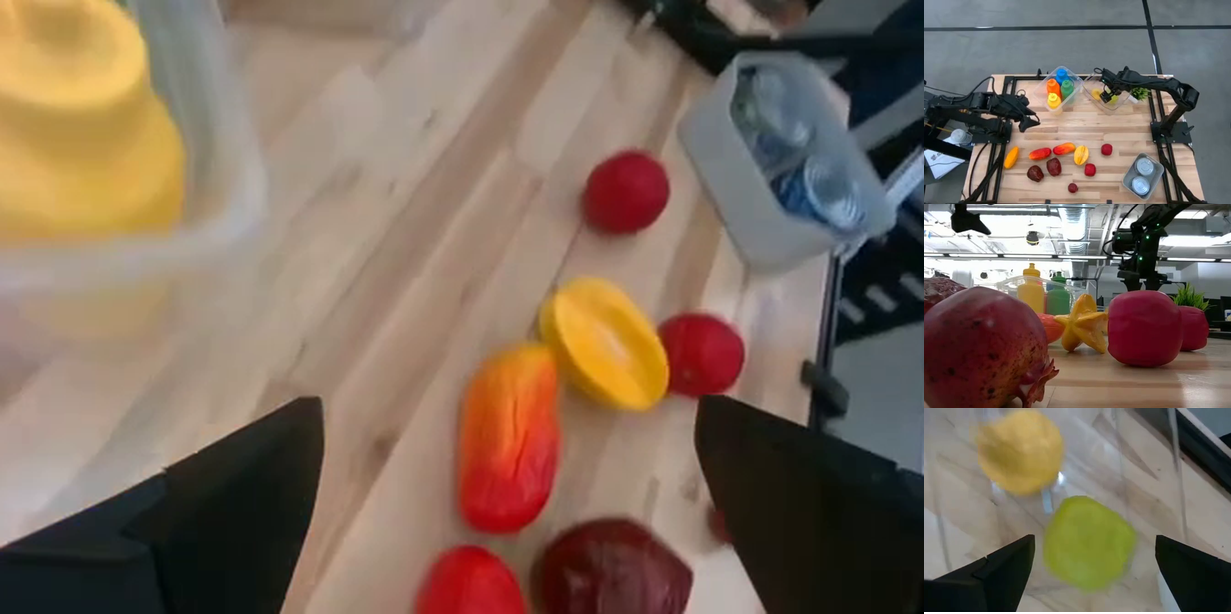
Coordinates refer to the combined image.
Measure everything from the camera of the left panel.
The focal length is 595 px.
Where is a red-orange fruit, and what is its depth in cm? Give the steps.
Position in the image: (506, 433)
Edges: (509, 348), (509, 533)
Apparent size = 533 - 348 = 185 px
Real size ≈ 10.8 cm
Depth = focal length * real size / apparent size = 595 * 10.8 / 185 = 34.7 cm
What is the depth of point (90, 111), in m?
0.167
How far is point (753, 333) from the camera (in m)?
0.537
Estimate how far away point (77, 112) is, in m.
0.166
